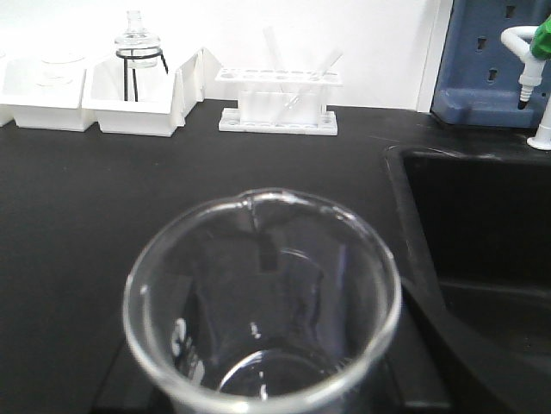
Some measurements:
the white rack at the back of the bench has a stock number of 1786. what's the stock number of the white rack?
it's 1786
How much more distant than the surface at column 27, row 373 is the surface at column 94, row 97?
Around 38.0 cm, I think.
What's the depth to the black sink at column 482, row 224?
Somewhere near 75.5 cm.
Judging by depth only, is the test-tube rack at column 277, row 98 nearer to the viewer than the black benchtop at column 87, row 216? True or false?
false
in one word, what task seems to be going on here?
holding
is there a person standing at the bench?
no, nobody's there
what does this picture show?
a clear glass container held close to the camera over a black lab bench, with white trays, a white rack and a sink area around it.
